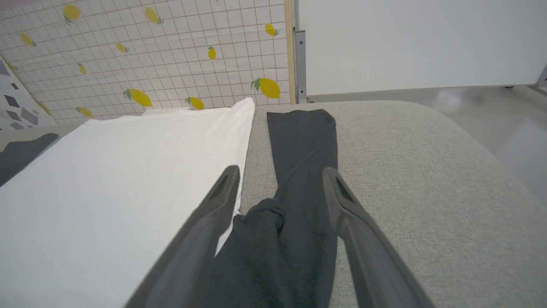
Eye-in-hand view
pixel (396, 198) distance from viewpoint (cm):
21.8
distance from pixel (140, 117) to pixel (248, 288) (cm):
38.8
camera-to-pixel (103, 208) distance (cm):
22.6
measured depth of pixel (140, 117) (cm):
41.0
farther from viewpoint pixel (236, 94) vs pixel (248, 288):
pixel (236, 94)
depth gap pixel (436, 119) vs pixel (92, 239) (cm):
13.4
